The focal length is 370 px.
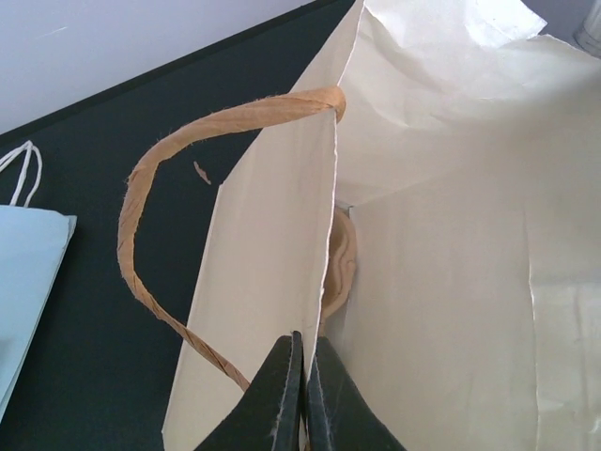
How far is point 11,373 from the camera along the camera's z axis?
0.336 m

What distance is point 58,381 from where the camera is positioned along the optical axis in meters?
0.349

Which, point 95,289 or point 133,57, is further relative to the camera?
point 133,57

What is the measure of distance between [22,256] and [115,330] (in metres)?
0.130

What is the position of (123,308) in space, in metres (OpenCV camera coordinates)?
(-0.185, 0.084, 0.381)

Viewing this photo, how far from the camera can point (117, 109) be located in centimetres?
49.9

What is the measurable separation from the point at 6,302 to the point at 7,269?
36 mm

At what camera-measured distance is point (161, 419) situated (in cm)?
33.8

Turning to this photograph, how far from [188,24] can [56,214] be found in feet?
1.069

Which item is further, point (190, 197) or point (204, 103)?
point (204, 103)

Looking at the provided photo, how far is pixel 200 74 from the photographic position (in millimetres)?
530

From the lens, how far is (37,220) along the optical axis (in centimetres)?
39.2

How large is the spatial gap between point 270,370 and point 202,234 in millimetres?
365

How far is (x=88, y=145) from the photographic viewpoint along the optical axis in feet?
1.542

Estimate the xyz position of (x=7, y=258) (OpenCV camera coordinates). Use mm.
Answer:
(-310, 33, 383)

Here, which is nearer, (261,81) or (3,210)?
(3,210)

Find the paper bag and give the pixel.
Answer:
[440, 310]

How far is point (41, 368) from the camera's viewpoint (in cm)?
35.3
